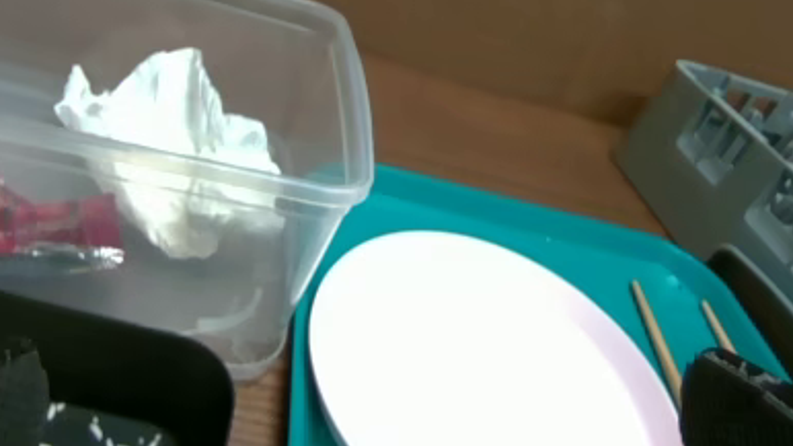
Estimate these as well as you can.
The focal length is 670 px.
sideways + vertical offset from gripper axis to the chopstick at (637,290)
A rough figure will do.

It's 18 centimetres to the right and 21 centimetres down in the gripper's frame.

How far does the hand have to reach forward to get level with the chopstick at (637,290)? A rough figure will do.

Approx. 28 centimetres.

